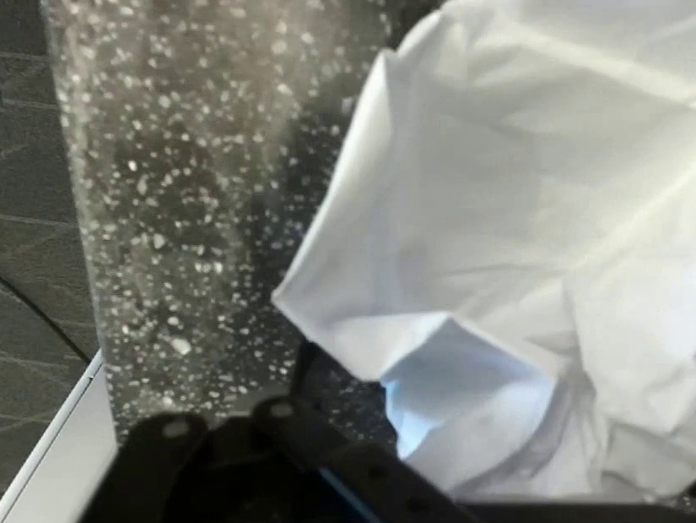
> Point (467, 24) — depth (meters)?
about 0.115 meters
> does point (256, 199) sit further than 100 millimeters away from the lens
yes
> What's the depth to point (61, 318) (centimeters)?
about 130.6 centimeters
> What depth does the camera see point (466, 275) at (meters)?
about 0.136 meters
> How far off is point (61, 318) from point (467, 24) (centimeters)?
about 135.2 centimeters
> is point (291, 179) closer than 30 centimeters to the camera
yes
